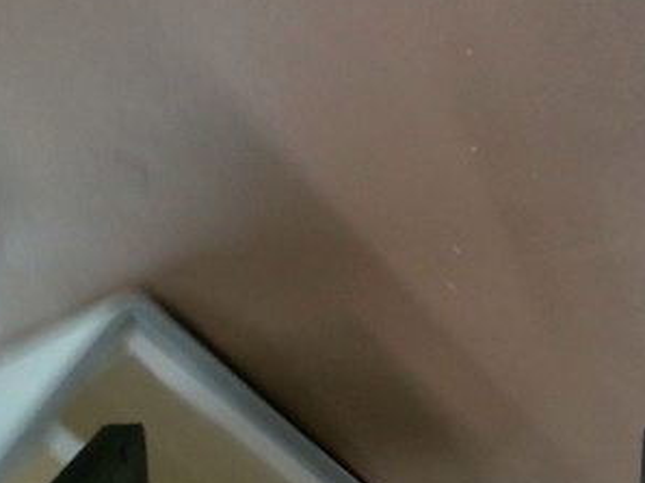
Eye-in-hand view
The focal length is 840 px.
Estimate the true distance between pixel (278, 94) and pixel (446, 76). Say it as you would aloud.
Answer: Eight centimetres
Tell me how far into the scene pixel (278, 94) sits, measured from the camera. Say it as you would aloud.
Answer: Thirty-three centimetres
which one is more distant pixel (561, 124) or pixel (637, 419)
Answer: Pixel (637, 419)
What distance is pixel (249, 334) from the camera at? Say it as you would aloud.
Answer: Fifty centimetres
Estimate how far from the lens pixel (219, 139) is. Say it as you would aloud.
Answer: Thirty-eight centimetres
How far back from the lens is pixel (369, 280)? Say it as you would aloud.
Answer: Forty centimetres
